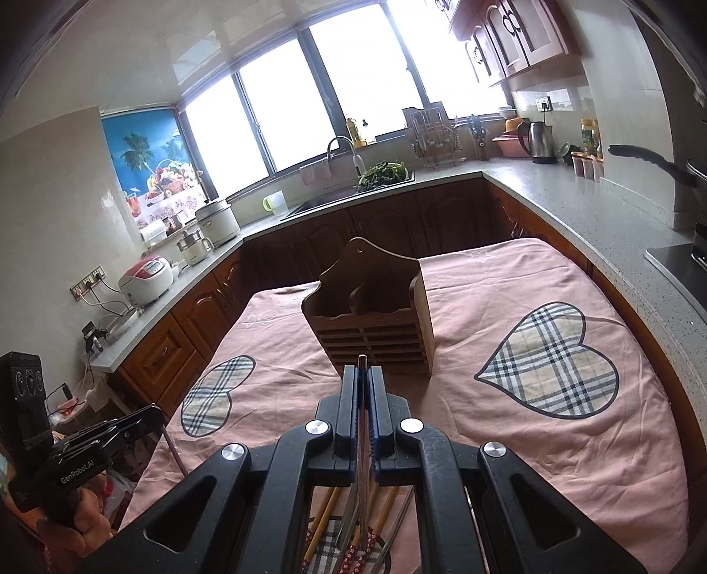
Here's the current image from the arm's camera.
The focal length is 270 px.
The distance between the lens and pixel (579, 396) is 22 cm.
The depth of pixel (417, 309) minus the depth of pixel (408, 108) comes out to -107 cm.
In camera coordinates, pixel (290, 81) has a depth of 155 cm.
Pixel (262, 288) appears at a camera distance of 167 cm.
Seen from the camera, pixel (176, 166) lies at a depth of 173 cm.
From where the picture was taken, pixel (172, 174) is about 169 cm away.
